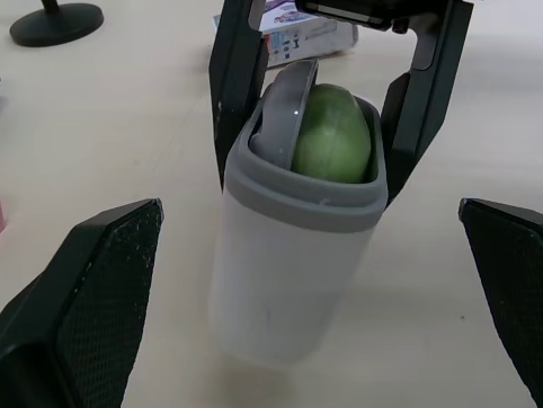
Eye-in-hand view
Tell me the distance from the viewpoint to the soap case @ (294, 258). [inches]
I'd say 4.4in.
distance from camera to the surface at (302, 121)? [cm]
Depth: 11.6cm.
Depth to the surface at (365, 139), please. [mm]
I'd say 120mm.
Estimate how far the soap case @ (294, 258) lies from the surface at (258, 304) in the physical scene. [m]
About 0.021m apart.
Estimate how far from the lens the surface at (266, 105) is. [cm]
Close to 12.0cm.
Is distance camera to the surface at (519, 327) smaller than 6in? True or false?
true
